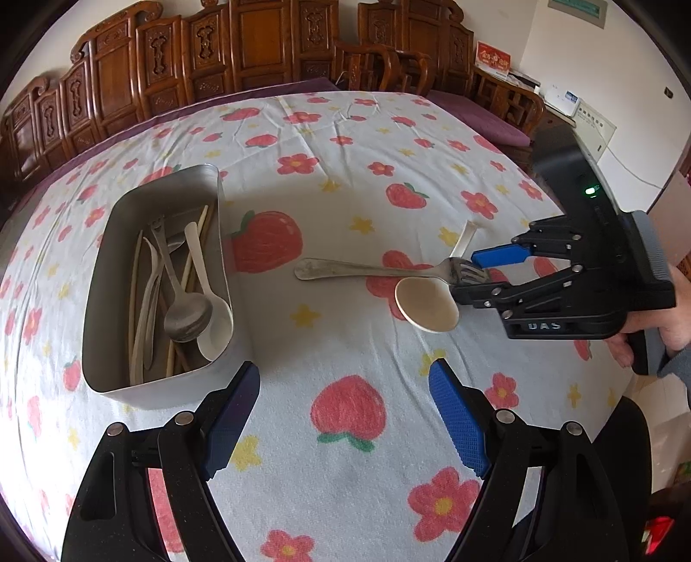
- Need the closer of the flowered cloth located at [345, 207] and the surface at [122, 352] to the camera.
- The surface at [122, 352] sits closer.
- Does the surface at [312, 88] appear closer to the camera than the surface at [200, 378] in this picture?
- Nope
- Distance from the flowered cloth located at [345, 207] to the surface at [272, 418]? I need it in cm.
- My estimate is 21.1 cm.
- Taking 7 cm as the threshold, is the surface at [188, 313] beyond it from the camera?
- Yep
